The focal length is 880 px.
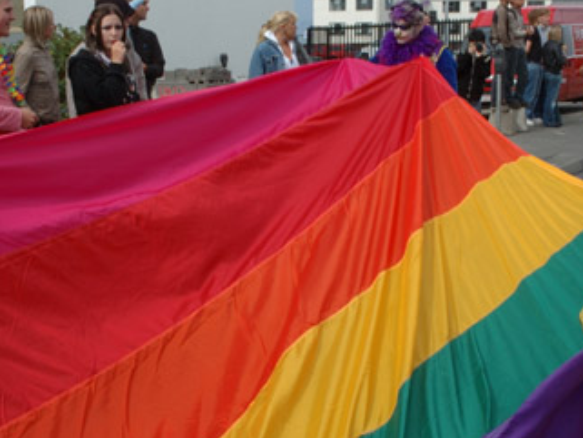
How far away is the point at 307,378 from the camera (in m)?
3.10

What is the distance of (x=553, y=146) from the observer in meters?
13.7

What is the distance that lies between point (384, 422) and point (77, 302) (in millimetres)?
1167

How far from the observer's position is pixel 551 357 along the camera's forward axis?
3388mm

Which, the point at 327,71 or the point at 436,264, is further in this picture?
the point at 327,71

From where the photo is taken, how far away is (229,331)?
3234 mm

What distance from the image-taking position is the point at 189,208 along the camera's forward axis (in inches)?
139

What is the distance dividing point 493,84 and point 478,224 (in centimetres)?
1319

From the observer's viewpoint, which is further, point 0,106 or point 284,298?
point 0,106

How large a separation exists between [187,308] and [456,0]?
216 ft

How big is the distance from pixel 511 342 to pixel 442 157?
34.5 inches

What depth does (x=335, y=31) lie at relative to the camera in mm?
26051

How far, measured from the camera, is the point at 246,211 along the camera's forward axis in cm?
359

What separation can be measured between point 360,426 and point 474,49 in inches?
553

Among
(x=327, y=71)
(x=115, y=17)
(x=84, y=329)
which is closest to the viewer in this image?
(x=84, y=329)

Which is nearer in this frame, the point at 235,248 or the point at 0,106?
the point at 235,248

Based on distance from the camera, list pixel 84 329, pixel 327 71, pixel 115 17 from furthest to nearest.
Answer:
pixel 115 17, pixel 327 71, pixel 84 329

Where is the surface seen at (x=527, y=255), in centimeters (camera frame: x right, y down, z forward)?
(96, 15, 361)

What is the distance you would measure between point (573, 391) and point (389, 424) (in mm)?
1100

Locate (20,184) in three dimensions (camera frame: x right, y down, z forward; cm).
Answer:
(-103, -13, 332)

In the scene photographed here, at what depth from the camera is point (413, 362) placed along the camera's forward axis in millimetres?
3226

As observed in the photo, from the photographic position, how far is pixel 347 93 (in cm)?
403

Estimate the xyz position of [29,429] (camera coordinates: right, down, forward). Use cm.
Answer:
(-85, 68, 286)
